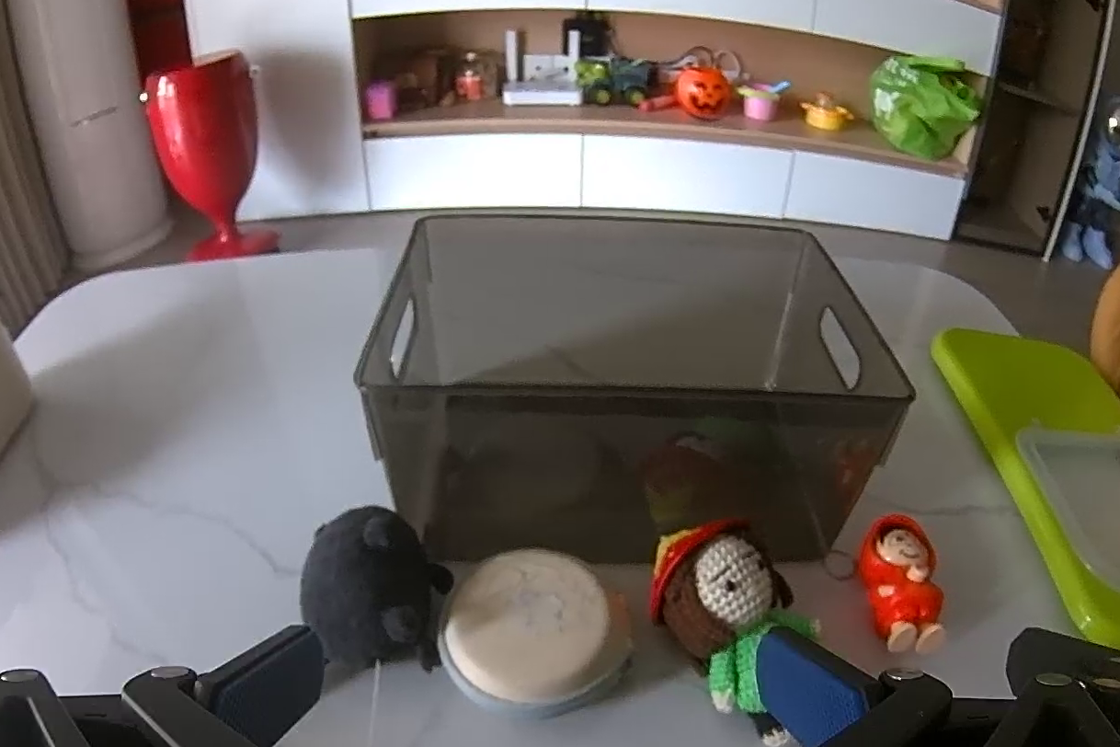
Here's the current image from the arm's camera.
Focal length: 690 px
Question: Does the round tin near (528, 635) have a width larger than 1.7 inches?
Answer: Yes

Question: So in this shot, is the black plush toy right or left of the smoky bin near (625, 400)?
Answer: Left

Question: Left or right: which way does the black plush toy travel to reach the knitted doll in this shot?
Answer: Right

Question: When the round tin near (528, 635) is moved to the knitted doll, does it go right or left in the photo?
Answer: Right

